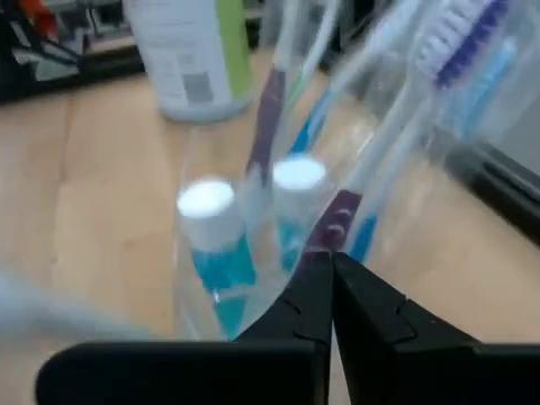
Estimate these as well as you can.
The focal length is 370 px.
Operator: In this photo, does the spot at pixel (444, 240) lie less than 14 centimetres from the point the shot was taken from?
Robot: no
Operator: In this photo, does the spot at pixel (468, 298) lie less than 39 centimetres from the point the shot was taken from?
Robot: yes
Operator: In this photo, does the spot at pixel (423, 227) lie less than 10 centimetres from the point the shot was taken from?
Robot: no
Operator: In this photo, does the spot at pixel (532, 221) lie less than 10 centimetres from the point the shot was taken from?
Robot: no
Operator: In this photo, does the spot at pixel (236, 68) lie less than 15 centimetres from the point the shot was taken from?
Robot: no
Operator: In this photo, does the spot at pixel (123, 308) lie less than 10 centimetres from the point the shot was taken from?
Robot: no
